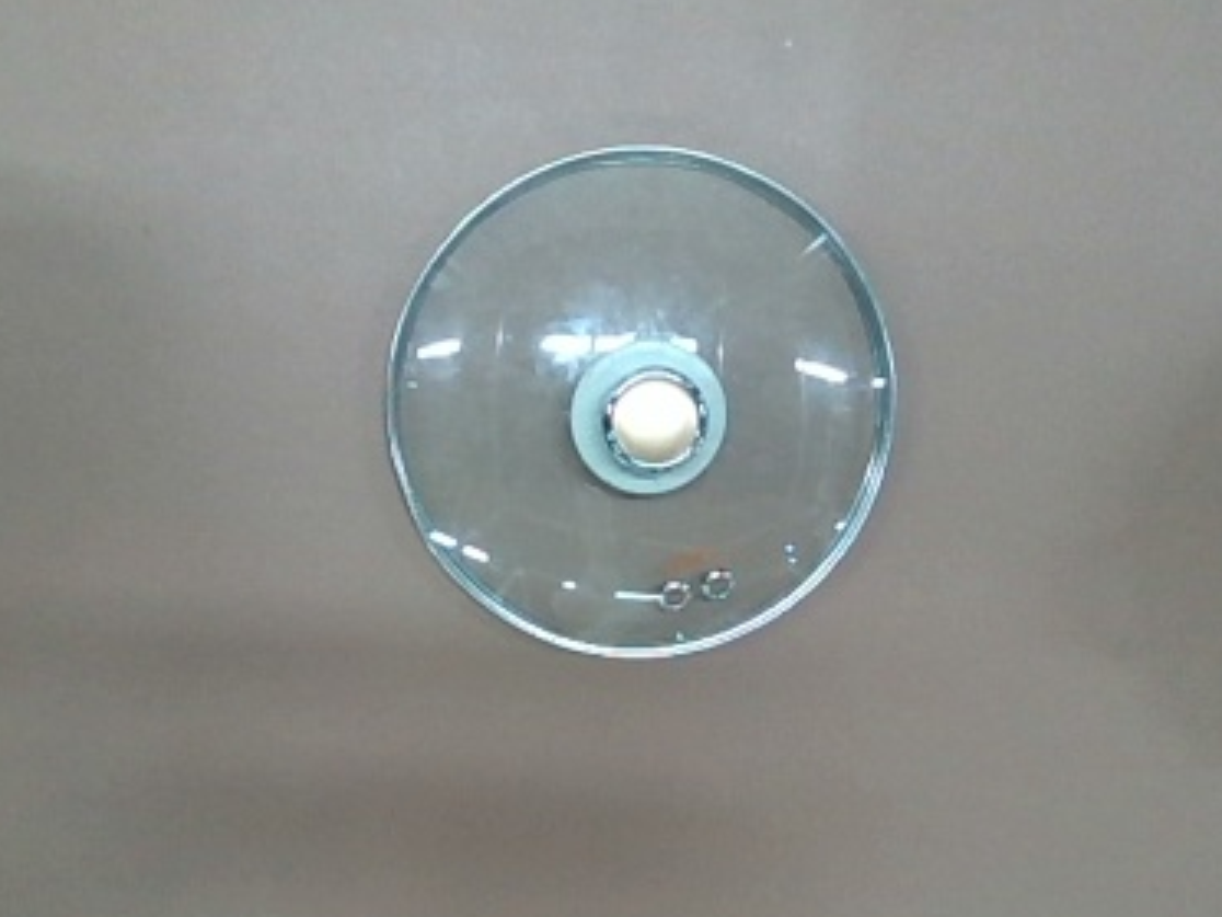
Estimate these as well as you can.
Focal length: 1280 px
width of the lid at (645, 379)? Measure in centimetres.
About 23.8cm.
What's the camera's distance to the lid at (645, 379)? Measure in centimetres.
58.1cm or so.
